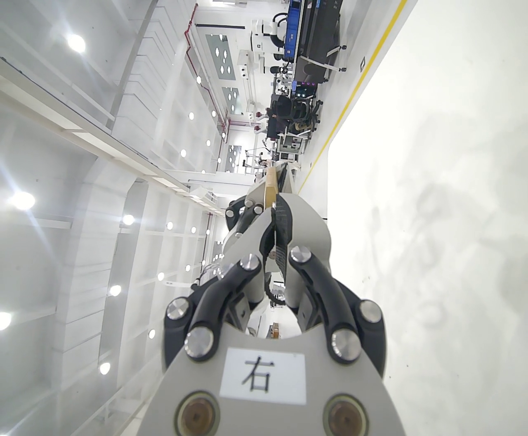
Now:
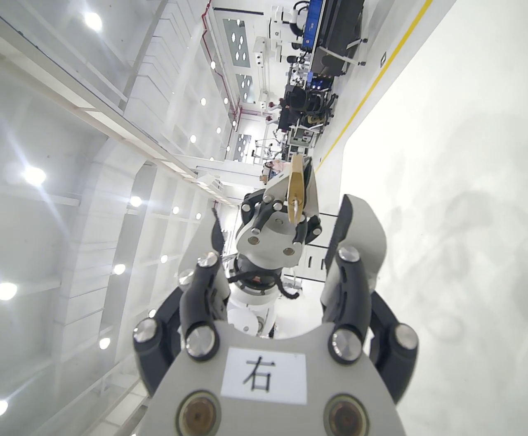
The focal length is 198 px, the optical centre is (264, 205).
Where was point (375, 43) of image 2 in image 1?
[354, 48]
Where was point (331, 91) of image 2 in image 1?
[315, 97]
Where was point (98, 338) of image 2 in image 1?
[98, 363]
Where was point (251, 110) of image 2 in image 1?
[239, 121]
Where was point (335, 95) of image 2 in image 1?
[320, 102]
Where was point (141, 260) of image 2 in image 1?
[137, 280]
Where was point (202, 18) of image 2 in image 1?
[185, 35]
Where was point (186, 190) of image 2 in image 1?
[179, 205]
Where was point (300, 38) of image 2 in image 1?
[281, 49]
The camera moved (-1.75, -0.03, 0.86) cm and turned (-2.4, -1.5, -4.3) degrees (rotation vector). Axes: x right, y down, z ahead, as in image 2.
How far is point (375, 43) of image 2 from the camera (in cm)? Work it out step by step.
Same point in image 1: (354, 48)
Lens distortion: too large to triangulate
Depth by eye ≈ 219.9 cm
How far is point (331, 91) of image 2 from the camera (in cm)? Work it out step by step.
Same point in image 1: (315, 97)
Lens distortion: small
Corrected for the turn = (315, 97) rotated by (2.4, 1.5, 4.3) degrees = (330, 90)
Disparity in x = 330 - 331 = -1 px, too small to triangulate
Depth by eye ≈ 452.9 cm
